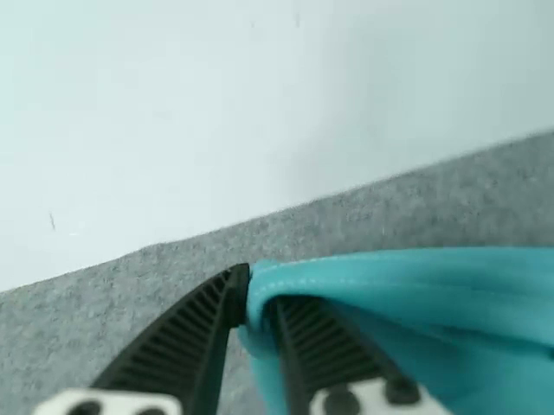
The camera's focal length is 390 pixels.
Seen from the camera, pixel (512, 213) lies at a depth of 23.1 cm.
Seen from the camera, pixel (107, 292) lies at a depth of 28.1 cm.
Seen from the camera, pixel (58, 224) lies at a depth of 27.6 cm.
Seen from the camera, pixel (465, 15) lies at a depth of 20.2 cm.
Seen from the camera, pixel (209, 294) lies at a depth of 11.6 cm.
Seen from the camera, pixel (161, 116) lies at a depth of 22.2 cm.
